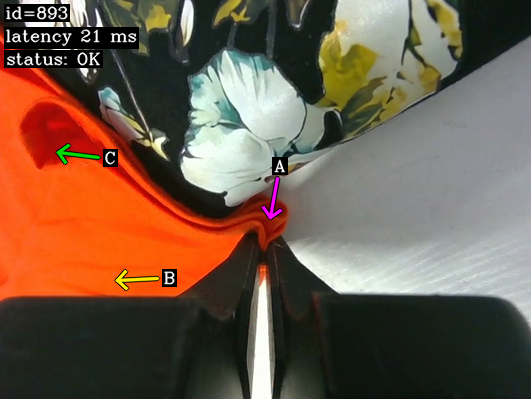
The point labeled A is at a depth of 133 mm.
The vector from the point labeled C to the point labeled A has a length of 79 mm.
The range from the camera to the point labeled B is 176 mm.
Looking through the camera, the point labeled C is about 124 mm away.
